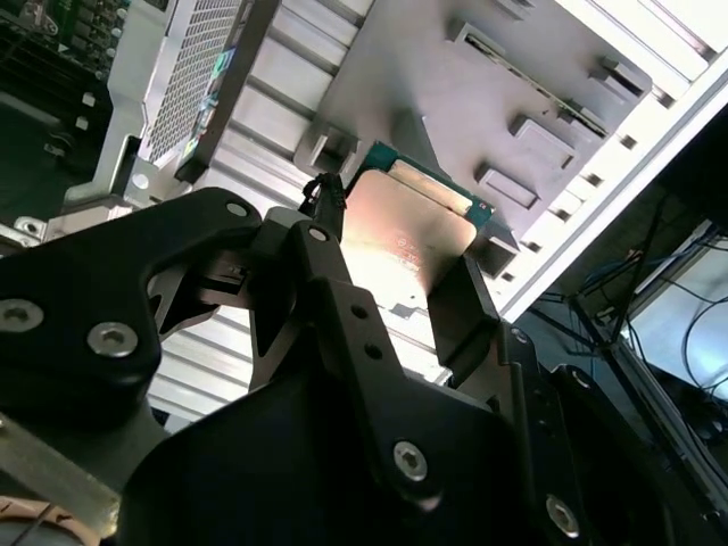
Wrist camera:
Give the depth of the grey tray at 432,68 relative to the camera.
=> 13.5 inches
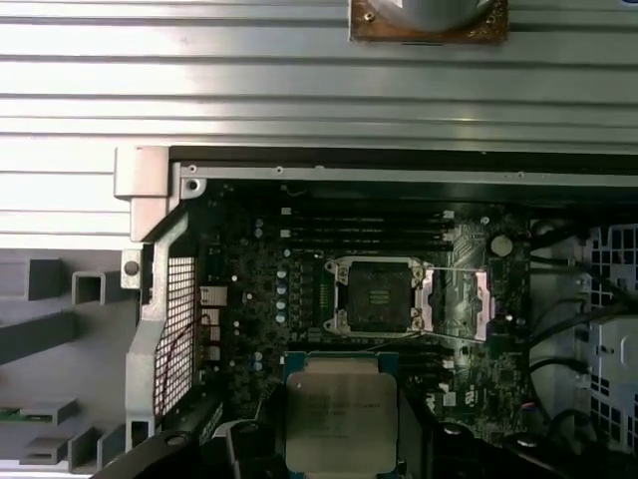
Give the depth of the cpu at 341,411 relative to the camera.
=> 5.9 inches
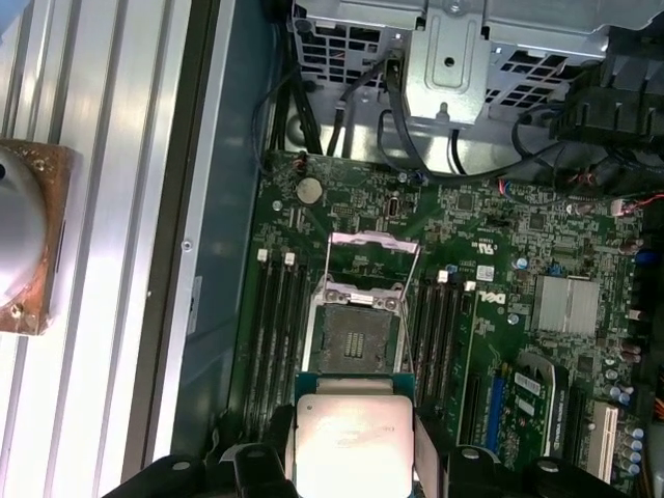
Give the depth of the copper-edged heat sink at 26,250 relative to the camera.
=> 12.6 inches
